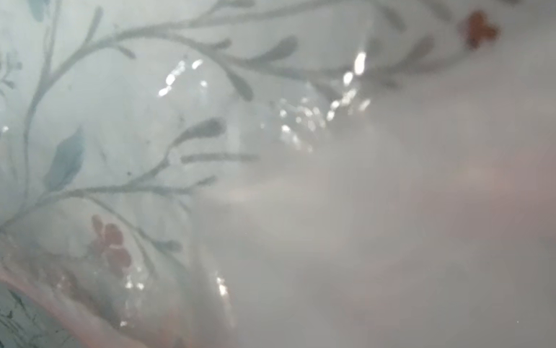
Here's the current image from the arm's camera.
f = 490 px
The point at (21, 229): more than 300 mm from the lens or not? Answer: Nope
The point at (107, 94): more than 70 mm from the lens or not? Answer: Yep
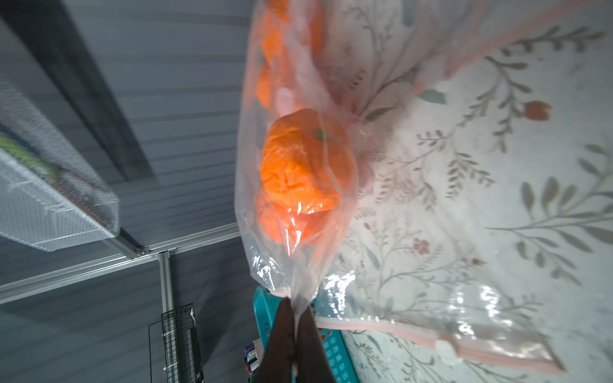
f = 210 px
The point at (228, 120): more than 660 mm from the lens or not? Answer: Nope
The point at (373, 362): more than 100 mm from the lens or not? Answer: Yep
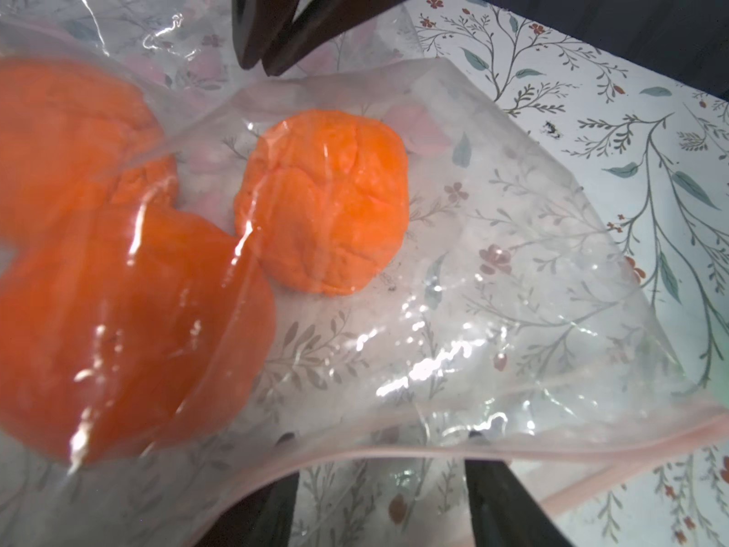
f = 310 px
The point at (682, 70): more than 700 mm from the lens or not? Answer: Nope
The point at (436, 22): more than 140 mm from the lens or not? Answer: Yep
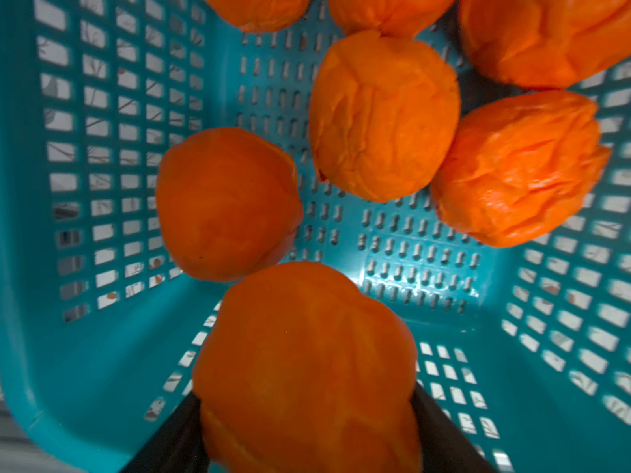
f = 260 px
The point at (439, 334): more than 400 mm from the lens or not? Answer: Nope
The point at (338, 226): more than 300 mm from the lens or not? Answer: Nope
